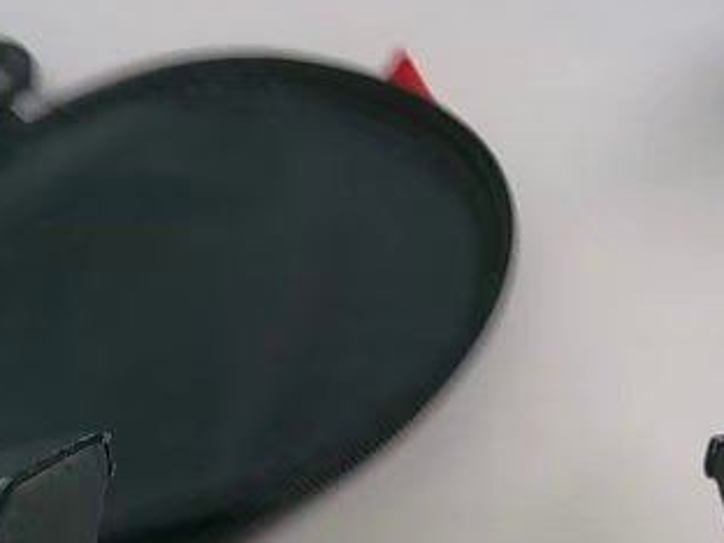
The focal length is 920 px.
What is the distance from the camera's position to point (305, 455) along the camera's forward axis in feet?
0.631

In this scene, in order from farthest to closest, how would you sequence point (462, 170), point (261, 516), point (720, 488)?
point (462, 170), point (261, 516), point (720, 488)

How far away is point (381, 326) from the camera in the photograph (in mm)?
216

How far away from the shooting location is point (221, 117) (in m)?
0.292

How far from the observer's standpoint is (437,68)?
0.296 meters

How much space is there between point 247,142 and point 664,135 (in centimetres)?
11.9

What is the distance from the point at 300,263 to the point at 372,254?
19 mm

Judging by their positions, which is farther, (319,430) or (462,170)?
(462,170)

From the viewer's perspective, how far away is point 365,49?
309 millimetres

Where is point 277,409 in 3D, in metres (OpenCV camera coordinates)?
(-0.019, 0.031, 0.203)

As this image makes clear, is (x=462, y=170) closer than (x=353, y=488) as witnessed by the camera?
No

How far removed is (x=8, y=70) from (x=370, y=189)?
159mm

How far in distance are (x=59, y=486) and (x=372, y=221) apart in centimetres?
16.7

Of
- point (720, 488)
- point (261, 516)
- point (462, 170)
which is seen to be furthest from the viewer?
point (462, 170)

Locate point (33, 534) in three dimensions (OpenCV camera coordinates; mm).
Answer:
(-28, 22, 75)

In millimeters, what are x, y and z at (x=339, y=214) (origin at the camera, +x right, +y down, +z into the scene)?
(-6, -15, 248)

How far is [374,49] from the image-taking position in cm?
30.8

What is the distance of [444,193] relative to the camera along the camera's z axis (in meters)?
0.248

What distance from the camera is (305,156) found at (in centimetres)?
27.0

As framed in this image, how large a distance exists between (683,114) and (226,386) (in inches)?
5.77

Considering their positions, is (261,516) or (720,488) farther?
(261,516)

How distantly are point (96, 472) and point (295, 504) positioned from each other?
0.094m

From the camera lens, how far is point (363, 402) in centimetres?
20.1
